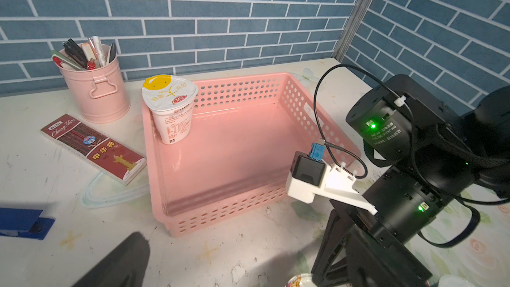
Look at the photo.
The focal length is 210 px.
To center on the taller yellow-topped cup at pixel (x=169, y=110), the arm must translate left.
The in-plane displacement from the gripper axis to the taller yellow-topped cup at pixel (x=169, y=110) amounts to 5 in left and 2 in down.
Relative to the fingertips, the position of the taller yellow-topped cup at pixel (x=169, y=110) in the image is higher.
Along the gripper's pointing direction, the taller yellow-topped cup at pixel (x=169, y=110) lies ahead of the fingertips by 9 in.
